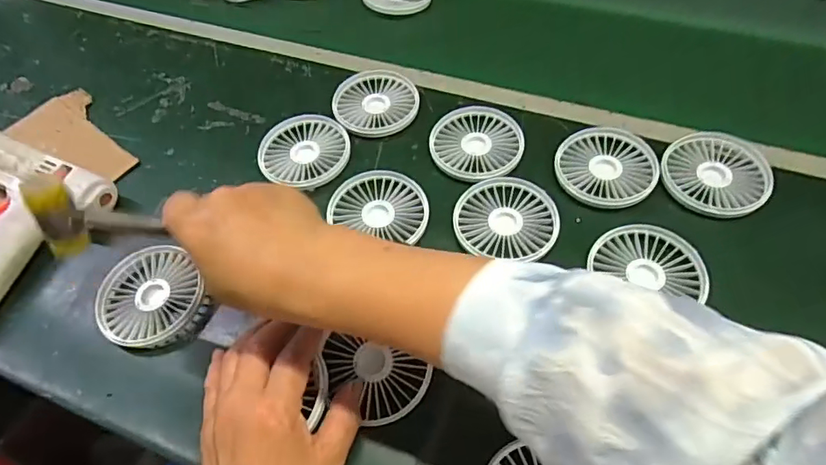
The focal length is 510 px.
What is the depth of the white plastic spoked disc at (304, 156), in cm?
51.2
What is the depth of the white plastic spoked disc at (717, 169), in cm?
45.6
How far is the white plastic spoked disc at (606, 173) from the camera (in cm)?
46.5
